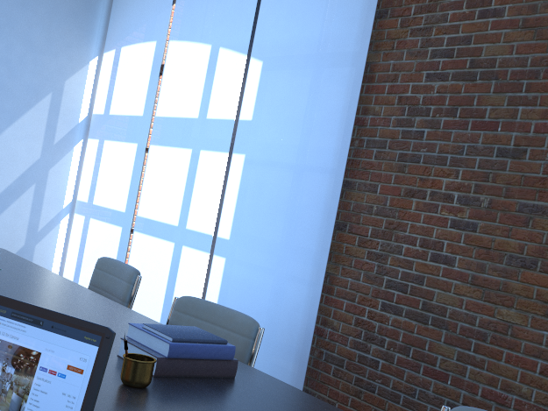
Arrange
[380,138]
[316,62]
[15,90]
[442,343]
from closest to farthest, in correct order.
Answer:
[442,343] → [380,138] → [316,62] → [15,90]

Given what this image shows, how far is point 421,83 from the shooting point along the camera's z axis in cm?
447

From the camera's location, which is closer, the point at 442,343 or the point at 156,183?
the point at 442,343

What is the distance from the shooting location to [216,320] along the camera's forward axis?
308 centimetres

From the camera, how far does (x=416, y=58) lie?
4.53 metres

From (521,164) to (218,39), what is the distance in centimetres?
294

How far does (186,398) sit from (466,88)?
276 cm

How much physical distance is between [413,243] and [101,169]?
3.90m

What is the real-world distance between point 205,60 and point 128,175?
54.0 inches

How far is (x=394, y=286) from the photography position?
439 cm

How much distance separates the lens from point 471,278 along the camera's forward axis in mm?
4000

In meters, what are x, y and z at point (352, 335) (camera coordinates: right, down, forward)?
(0.46, 0.77, 4.59)

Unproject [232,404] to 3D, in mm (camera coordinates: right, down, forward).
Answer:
(-111, 535, 2070)

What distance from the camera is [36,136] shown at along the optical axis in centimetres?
746

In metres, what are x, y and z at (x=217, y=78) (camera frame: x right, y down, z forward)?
(-0.44, -0.98, 6.00)

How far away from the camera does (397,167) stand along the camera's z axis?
451cm

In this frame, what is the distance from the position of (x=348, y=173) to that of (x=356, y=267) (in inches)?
23.3

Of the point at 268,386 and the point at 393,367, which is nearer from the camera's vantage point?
the point at 268,386

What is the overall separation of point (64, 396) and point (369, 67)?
150 inches

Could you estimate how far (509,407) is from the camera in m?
3.72

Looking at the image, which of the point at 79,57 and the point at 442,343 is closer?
the point at 442,343

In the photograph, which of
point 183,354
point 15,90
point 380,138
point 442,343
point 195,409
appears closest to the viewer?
point 195,409

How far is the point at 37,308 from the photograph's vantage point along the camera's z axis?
4.59ft
